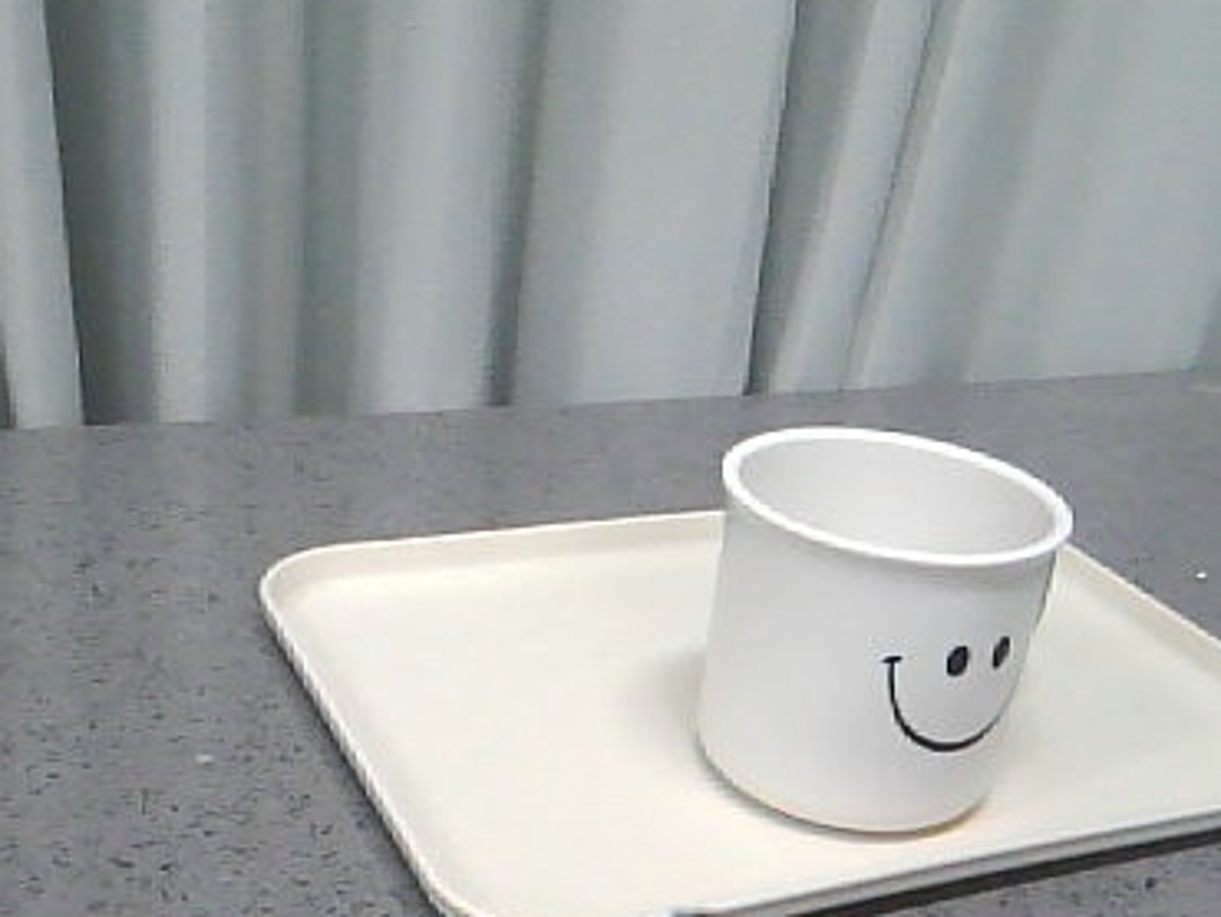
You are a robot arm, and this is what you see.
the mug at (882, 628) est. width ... 3 in.
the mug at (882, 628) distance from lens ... 16 in.
